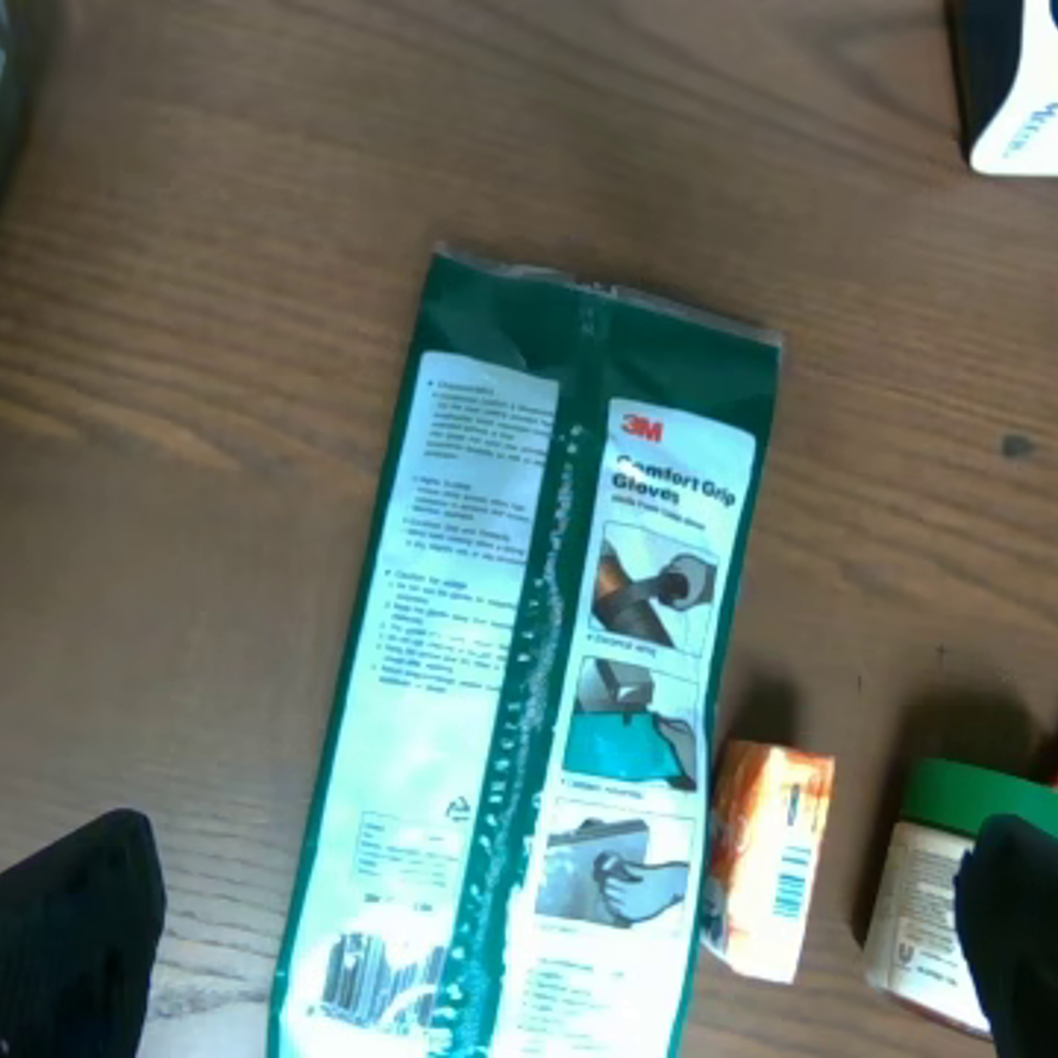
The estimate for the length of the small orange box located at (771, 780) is 0.075 m.
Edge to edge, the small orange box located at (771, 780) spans 0.034 m.
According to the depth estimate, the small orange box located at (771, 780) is 0.322 m from the camera.
